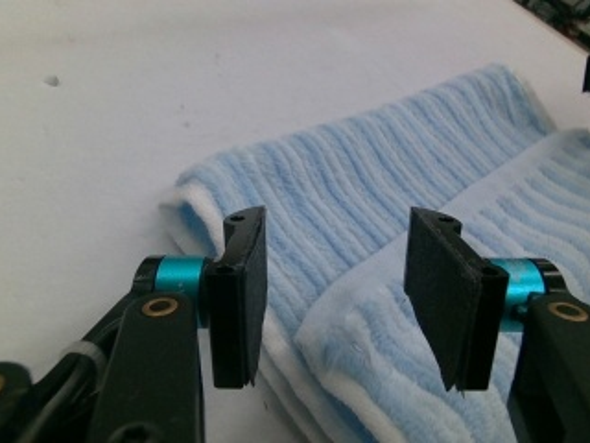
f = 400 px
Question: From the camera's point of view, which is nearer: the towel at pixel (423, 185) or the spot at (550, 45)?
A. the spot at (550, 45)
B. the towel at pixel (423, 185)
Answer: B

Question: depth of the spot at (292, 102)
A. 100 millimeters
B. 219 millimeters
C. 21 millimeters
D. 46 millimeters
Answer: B

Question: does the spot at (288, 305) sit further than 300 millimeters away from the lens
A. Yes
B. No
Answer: B

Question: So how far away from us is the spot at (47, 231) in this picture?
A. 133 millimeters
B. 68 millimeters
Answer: A

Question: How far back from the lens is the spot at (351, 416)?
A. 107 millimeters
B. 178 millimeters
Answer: A

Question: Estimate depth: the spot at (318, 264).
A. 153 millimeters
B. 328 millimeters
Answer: A

